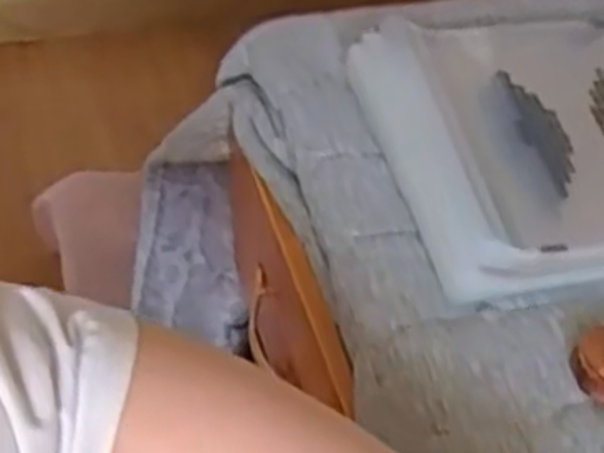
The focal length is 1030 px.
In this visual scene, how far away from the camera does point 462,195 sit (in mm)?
567

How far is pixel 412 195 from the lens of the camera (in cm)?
58.7

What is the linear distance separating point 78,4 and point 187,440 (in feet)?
4.839

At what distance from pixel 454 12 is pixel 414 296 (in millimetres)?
254

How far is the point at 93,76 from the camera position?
170.6cm

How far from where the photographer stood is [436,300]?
535 millimetres

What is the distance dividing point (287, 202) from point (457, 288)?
0.428 feet

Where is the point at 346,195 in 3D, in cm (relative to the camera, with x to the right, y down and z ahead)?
(2.6, -1.7, 58.3)

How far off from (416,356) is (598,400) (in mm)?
93

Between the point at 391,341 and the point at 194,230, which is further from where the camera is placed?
the point at 194,230

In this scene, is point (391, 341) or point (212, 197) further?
point (212, 197)

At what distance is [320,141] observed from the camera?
2.056 feet

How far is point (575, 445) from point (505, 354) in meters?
0.060

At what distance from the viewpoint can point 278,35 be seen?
2.289 feet

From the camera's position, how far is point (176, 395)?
1.299 ft

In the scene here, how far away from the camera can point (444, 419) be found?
1.617 ft

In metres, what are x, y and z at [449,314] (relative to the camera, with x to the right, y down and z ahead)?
(0.077, 0.046, 0.529)

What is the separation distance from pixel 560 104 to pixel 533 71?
0.033m

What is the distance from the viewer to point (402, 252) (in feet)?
1.849

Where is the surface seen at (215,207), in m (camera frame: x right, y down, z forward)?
(-0.065, -0.014, 0.816)
